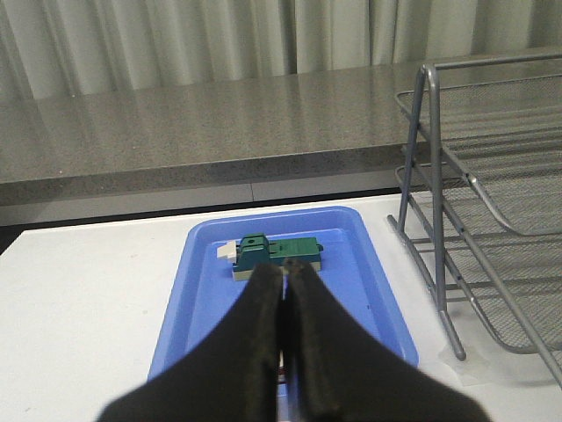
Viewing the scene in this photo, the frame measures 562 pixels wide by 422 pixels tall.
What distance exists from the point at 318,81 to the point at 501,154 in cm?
68.7

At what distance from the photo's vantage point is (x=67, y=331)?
0.54m

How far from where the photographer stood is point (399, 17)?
121.7cm

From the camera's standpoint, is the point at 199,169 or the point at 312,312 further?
the point at 199,169

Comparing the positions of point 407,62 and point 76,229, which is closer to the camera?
point 76,229

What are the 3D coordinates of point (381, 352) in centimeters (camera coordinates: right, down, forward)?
(1.7, 2.8, 7.5)

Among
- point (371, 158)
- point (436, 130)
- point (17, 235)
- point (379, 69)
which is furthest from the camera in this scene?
point (379, 69)

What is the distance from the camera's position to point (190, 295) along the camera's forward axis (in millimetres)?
551

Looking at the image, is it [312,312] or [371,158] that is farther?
[371,158]

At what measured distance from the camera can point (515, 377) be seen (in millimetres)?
417

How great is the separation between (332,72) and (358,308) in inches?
34.93

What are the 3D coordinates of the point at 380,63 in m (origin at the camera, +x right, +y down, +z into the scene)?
(0.290, -0.375, 1.270)

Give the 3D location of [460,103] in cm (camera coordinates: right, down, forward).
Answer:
(25.6, -12.6, 62.2)

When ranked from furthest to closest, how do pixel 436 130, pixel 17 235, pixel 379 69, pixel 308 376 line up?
pixel 379 69
pixel 17 235
pixel 436 130
pixel 308 376

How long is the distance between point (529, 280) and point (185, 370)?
0.55 metres

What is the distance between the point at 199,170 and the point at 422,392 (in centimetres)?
69.1

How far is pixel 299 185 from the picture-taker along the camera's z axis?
0.76 meters

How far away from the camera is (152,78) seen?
1.31 meters

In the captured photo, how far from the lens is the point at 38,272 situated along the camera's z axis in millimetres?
658

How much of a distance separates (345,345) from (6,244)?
0.86 metres

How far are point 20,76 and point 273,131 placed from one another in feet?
3.13

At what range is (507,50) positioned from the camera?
129.3 centimetres

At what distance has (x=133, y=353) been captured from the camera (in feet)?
1.62
